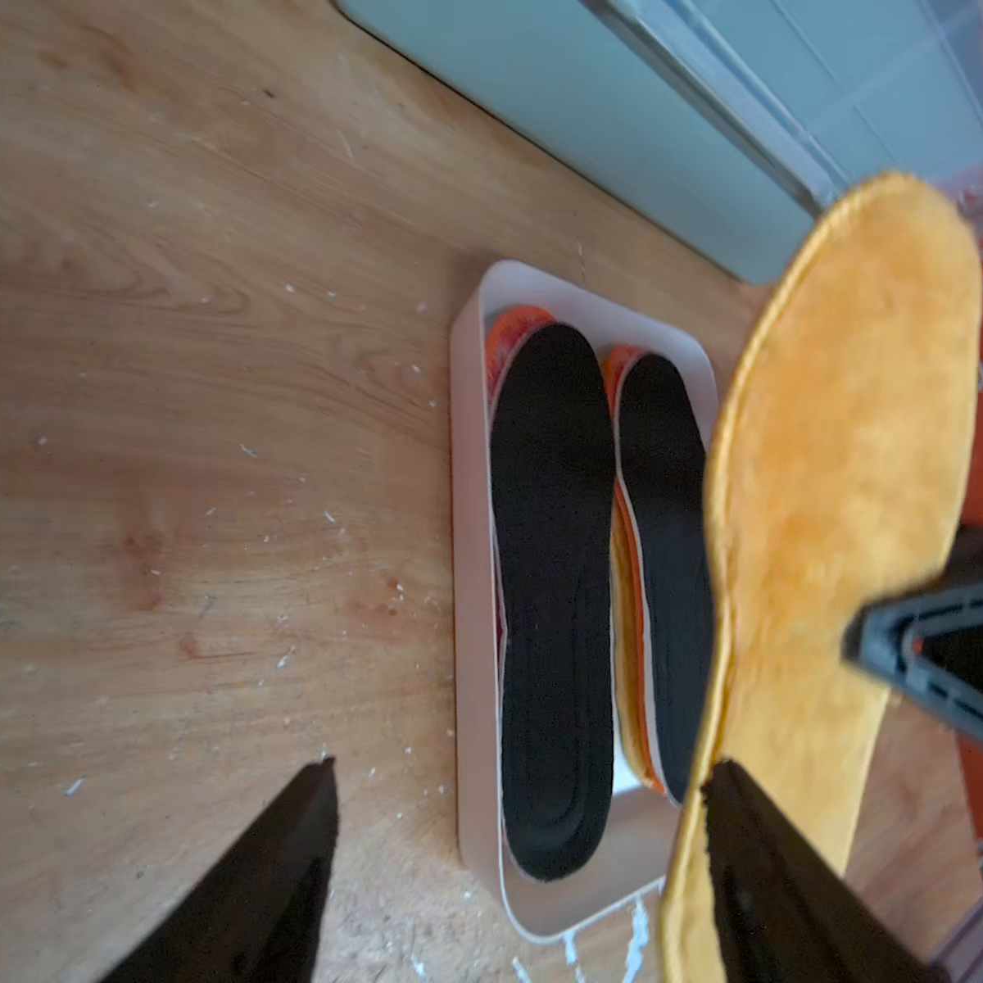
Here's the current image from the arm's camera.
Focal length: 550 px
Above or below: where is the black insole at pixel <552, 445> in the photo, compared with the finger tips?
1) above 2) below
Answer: 1
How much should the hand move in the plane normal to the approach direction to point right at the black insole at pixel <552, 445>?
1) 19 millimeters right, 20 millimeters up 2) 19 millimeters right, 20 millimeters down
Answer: 2
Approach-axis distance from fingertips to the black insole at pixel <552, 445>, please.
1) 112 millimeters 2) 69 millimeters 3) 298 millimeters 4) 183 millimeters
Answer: 4
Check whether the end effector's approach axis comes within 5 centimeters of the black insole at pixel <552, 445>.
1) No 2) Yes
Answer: 2
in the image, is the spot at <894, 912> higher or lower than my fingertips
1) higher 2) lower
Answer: 2
